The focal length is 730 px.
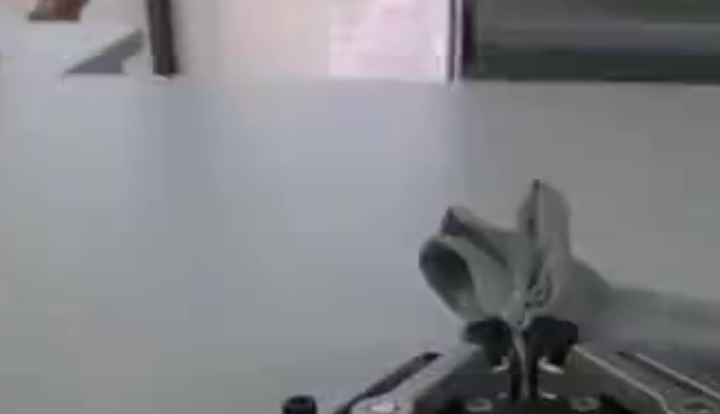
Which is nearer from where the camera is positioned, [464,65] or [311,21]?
[464,65]

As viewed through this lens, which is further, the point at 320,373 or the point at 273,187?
the point at 273,187

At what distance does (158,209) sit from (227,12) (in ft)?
4.695

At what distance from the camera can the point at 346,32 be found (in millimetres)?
1722

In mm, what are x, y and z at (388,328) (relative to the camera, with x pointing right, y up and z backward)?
(13, -49, -304)

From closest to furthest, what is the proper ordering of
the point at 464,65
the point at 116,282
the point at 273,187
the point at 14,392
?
1. the point at 14,392
2. the point at 116,282
3. the point at 273,187
4. the point at 464,65

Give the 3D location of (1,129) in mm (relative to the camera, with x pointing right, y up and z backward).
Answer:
(-234, 53, -519)

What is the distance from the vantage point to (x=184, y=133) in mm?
505

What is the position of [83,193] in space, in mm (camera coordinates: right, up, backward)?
(-149, 9, -428)

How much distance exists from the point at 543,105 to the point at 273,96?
20.7cm

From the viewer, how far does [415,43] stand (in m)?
1.703

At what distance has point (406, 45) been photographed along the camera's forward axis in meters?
1.710

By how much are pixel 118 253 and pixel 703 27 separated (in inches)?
39.50

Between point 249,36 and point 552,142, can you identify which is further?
point 249,36

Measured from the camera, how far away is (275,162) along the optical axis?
459 millimetres

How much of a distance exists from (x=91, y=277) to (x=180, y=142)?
0.536 feet

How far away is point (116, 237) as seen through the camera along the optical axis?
1.247 feet

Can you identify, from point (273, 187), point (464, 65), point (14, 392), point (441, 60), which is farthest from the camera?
point (441, 60)

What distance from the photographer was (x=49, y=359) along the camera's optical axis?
29.7cm

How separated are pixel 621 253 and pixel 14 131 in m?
0.398

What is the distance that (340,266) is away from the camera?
1.142 feet

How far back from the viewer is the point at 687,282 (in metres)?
0.319

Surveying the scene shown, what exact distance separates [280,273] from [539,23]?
86.9 cm
